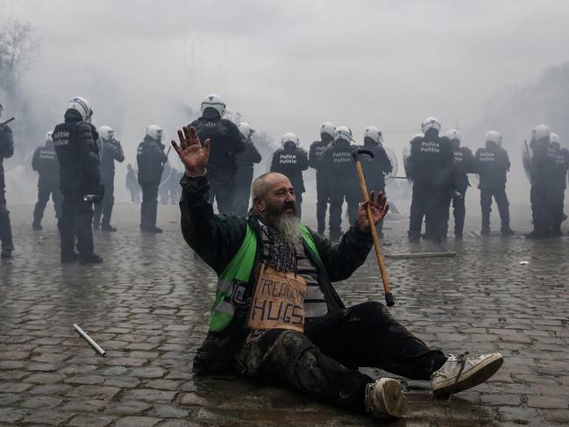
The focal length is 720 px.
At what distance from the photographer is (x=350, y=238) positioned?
4129 mm

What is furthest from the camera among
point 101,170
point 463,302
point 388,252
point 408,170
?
point 101,170

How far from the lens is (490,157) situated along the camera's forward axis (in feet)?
51.5

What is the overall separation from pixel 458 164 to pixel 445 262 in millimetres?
6007

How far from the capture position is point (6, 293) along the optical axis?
712 cm

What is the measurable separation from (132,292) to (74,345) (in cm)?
243

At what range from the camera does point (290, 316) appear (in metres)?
3.80

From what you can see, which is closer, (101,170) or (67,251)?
(67,251)

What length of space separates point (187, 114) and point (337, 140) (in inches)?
2146

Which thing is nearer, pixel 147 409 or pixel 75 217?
pixel 147 409

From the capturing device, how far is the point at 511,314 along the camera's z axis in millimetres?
5793

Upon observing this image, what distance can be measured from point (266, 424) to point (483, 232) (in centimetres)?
1310

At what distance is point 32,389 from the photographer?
371 centimetres

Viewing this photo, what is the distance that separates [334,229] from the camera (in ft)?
46.4

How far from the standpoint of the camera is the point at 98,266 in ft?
31.3

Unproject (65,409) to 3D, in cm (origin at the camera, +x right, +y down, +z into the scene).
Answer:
(-103, 92, 337)

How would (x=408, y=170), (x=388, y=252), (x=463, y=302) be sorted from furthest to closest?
(x=408, y=170)
(x=388, y=252)
(x=463, y=302)

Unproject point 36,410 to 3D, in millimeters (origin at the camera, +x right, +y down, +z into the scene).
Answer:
(-1156, 919, 3354)

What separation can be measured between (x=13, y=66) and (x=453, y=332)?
139ft

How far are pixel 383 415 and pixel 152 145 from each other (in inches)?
537

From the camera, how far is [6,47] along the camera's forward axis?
41844mm

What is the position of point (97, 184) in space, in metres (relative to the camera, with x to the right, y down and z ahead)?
(-2.50, -0.39, 9.65)

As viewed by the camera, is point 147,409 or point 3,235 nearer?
point 147,409
